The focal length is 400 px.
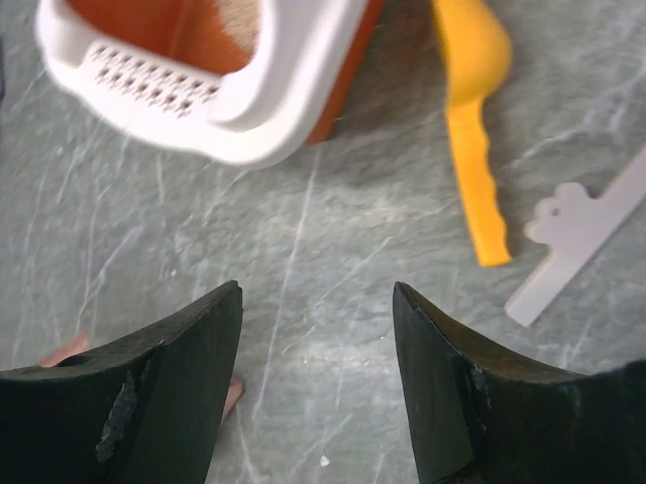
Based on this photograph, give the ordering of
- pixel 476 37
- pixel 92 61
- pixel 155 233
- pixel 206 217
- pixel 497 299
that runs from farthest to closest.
pixel 155 233, pixel 206 217, pixel 92 61, pixel 497 299, pixel 476 37

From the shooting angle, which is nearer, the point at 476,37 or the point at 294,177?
the point at 476,37

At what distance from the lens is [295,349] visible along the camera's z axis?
0.365 metres

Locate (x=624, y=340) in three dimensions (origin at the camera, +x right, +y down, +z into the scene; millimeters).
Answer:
(193, 66, 257)

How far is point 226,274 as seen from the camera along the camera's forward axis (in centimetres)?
40.0

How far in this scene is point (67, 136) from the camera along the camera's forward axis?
514 millimetres

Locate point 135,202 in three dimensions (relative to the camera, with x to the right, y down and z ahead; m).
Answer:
(-0.226, -0.044, 0.458)

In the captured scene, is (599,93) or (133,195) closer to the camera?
(599,93)

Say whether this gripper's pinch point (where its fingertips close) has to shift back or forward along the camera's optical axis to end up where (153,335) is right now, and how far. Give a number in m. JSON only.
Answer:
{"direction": "back", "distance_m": 0.058}

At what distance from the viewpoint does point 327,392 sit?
1.150 ft

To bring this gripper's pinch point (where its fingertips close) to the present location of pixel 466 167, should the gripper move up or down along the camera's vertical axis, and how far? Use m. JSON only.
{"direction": "up", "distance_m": 0.068}

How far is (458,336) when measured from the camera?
0.299 ft

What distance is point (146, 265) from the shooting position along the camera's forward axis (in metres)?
0.449

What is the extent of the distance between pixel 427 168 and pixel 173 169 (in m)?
0.276

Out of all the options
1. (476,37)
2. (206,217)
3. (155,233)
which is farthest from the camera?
(155,233)

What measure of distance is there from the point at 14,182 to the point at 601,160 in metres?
0.708

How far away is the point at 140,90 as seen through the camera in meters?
0.295

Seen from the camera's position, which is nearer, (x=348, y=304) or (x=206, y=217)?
(x=348, y=304)

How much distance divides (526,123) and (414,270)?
0.135 metres

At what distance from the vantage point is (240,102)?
9.18 inches

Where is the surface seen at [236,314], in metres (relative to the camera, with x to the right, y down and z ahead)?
(-0.032, 0.026, 0.137)

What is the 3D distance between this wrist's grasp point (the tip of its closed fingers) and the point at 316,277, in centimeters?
20.6

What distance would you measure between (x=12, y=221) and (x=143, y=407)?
25.99 inches

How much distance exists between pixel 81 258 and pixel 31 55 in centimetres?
30.1

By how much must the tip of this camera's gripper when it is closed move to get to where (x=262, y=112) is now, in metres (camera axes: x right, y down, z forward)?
(-0.035, -0.095, 0.087)

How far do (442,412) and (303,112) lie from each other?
0.195 metres

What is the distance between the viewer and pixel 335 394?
13.67 inches
